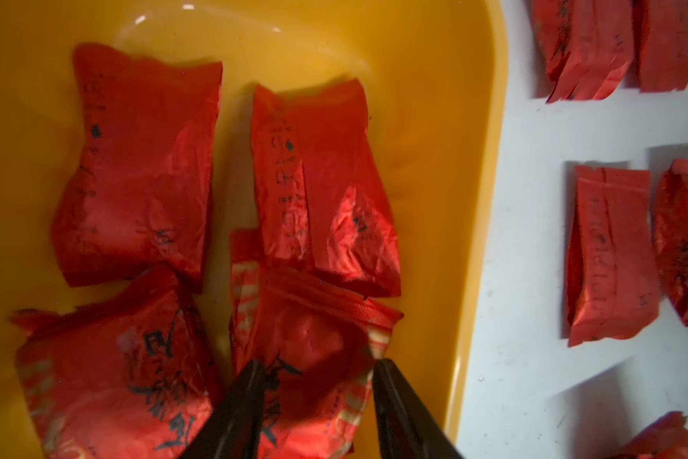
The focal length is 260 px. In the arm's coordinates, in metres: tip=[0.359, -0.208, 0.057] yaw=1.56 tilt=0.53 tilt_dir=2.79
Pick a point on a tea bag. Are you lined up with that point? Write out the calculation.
Tea bag: at (308, 337)
Spot straight below the gripper: (321, 369)
Gap right in the picture ~ -0.005 m
Gap up in the picture ~ 0.012 m
Picture right, in the arm's axes = (cos(yaw), sin(yaw)) = (cos(1.56), sin(1.56)) = (0.011, 1.000)
Picture up, in the arm's axes = (-sin(yaw), cos(yaw)) = (-1.000, 0.011)
Move = gap right * picture right + gap up * picture up = -0.005 * (0.011, 1.000) + 0.012 * (-1.000, 0.011) = (-0.012, -0.005) m
Goal = tip + move = (0.359, -0.208) + (-0.012, -0.005) = (0.347, -0.213) m
Length of the move = sqrt((-0.012)**2 + (-0.005)**2) = 0.013 m
Lined up (within 0.02 m)? 0.013 < 0.02, so yes
